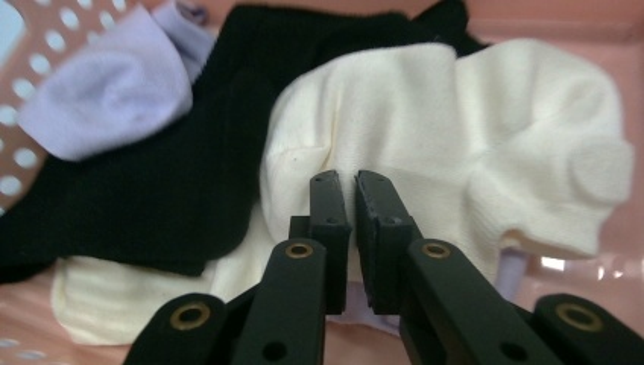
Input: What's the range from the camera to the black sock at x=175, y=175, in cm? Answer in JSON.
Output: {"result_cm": 14.5}
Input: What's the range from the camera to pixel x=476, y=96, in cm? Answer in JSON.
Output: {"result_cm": 10.3}
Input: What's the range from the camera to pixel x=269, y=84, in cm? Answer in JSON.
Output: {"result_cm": 15.0}
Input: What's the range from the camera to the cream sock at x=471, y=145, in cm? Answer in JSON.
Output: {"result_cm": 9.4}
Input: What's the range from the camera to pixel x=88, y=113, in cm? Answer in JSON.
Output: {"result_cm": 15.2}
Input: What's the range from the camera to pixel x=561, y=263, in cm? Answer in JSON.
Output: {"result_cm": 11.2}
